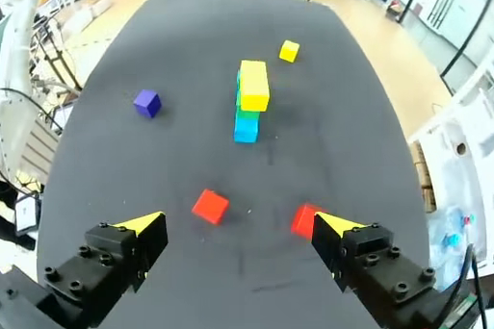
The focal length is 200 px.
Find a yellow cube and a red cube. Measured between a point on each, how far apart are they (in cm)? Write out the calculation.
Yellow cube: pixel (254, 78), depth ≈ 23.0 cm
Red cube: pixel (209, 208), depth ≈ 21.4 cm
Gap across the image ≈ 15.6 cm
Depth gap = 23.0 - 21.4 = 1.6 cm
Distance = √(gap across the image² + depth gap²) = √(15.6² + 1.6²) = 15.7 cm
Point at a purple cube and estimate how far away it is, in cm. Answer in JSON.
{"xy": [147, 103], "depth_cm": 27.4}
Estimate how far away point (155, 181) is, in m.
0.251
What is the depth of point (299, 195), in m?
0.260
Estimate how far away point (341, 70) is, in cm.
39.7
